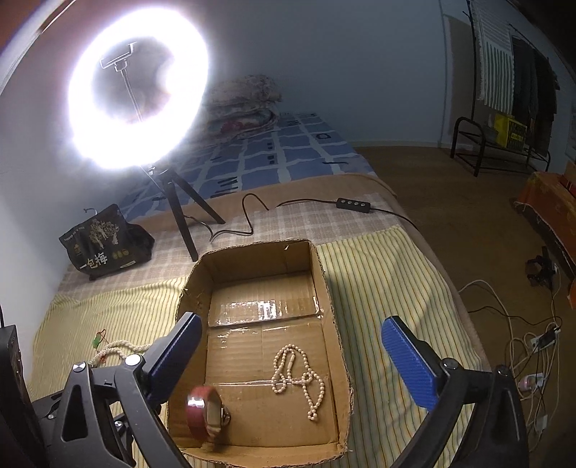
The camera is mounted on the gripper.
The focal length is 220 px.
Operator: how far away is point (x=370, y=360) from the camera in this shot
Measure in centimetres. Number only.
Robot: 22.5
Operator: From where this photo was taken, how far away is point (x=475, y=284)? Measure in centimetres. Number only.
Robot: 60.8
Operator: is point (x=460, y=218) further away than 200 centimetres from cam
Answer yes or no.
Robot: No
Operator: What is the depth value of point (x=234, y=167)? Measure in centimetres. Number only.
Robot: 72.7
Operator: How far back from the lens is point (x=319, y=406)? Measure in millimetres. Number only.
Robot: 193
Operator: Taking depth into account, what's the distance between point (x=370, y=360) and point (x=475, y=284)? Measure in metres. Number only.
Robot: 0.709
